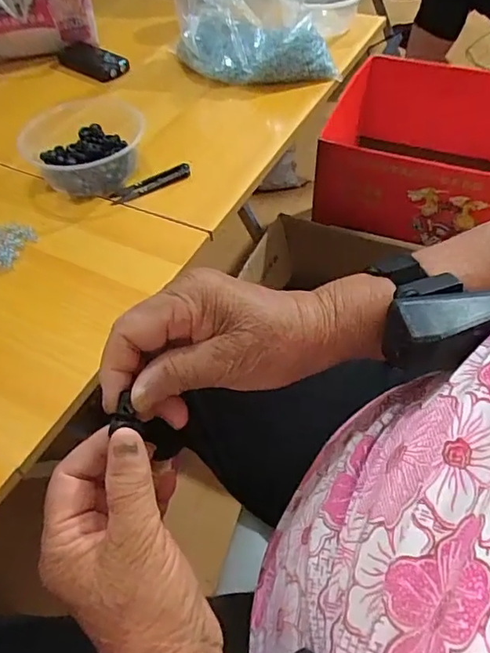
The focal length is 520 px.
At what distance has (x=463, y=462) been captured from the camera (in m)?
0.201

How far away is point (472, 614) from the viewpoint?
0.148 metres

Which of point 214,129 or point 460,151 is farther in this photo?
point 460,151

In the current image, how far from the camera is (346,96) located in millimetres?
1126

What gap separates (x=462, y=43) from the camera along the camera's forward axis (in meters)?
1.856

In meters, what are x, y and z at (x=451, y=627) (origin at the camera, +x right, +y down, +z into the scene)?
(0.059, 0.086, 0.148)

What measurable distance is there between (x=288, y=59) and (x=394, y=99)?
0.490m

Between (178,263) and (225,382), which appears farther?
(178,263)

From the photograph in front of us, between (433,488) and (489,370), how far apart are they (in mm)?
57

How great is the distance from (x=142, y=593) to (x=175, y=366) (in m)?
0.106

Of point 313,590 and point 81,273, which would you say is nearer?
point 313,590

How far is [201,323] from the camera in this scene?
0.861ft

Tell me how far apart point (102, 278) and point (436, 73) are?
894 millimetres

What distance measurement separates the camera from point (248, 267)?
3.117 feet

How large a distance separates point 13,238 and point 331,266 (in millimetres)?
626

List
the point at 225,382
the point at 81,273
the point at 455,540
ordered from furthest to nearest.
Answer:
the point at 81,273 → the point at 225,382 → the point at 455,540

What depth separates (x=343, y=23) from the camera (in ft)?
2.756

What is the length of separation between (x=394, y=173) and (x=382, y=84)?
32.2cm

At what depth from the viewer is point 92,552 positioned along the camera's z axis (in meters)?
0.248

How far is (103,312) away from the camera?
1.618 feet

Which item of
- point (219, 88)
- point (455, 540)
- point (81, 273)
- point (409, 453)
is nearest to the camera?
point (455, 540)

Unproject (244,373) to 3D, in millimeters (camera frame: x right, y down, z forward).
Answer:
(0, 24, 267)

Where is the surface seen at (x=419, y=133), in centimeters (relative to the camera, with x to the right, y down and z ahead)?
(38.2, -42.2, 113.7)
